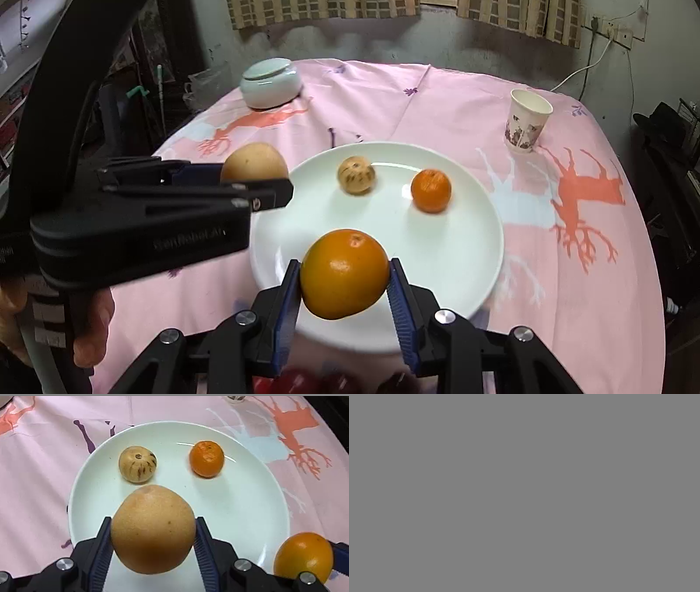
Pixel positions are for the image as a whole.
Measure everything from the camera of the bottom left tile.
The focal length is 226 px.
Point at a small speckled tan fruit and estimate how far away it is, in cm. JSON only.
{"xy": [137, 464], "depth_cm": 25.9}
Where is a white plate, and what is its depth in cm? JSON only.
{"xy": [255, 514], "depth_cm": 26.1}
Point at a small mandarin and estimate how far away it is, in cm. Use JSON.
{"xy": [207, 458], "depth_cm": 27.1}
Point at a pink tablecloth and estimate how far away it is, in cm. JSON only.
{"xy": [7, 488], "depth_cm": 25.9}
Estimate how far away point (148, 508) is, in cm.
9.9
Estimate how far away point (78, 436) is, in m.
0.323
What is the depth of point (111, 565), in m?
0.210
